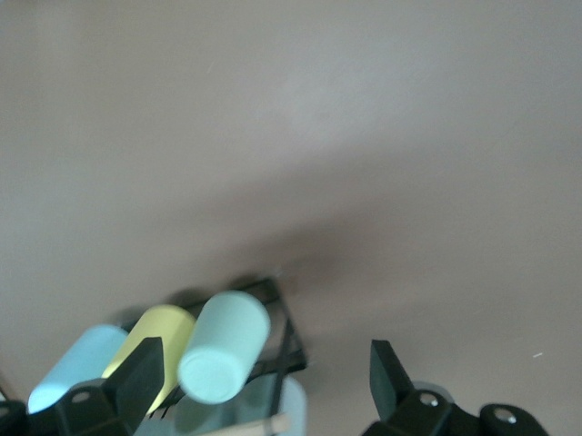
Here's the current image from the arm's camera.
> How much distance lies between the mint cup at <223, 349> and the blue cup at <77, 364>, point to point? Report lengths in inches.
6.3 in
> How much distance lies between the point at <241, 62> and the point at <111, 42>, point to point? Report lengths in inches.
5.8 in
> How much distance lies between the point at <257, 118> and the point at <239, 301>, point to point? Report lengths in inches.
7.9 in
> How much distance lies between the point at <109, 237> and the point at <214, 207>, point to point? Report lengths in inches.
5.6 in
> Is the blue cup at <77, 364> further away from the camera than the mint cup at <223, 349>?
Yep.
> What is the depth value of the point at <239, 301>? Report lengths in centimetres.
Around 34.4 cm.
